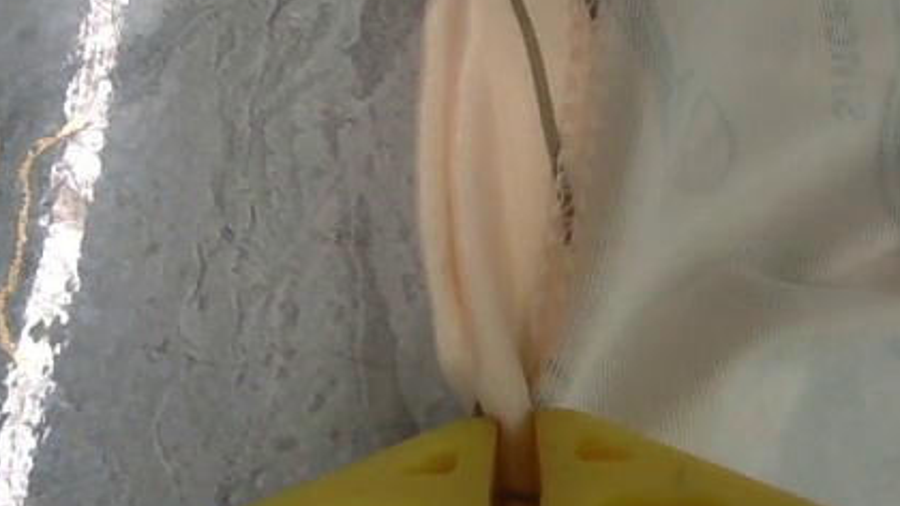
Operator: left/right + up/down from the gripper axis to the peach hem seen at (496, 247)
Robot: Left 0.3 cm and up 1.3 cm.
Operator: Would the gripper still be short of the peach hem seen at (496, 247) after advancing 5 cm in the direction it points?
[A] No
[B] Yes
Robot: [A]
